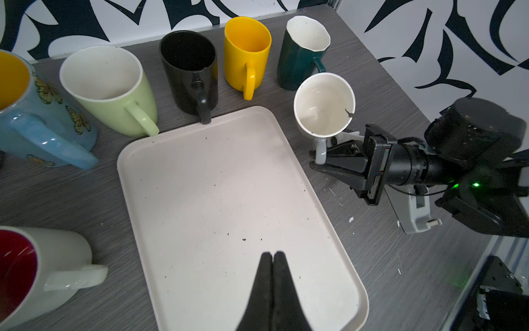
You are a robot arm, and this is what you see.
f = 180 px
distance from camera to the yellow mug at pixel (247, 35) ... 0.346 m
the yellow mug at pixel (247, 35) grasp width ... 0.076 m
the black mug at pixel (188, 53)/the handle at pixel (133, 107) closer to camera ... the handle
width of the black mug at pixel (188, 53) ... 0.078 m
